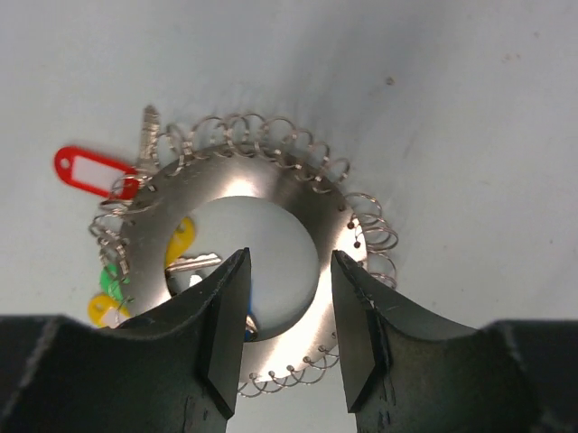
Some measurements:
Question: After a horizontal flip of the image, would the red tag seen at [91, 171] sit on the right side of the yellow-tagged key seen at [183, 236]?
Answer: yes

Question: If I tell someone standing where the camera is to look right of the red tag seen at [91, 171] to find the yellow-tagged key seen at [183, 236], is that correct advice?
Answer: yes

